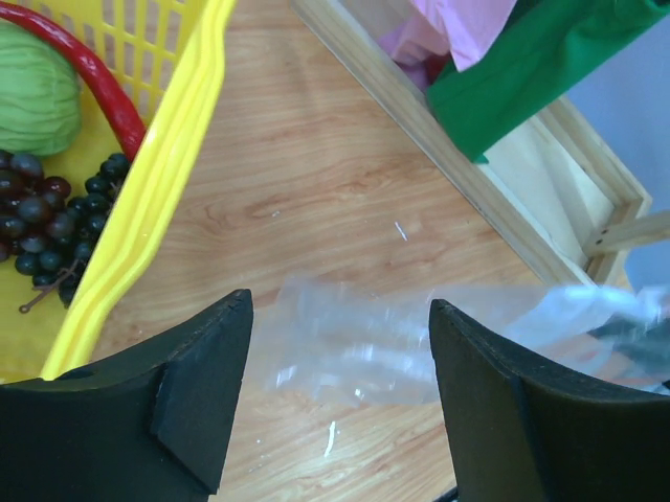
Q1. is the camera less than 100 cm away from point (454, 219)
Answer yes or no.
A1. yes

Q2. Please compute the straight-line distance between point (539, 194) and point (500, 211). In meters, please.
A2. about 0.119 m

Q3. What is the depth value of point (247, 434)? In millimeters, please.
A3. about 384 mm

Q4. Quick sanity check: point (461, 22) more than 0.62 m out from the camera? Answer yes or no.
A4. no

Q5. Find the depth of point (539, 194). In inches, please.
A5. about 23.9 in

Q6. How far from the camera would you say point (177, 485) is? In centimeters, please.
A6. about 8.6 cm

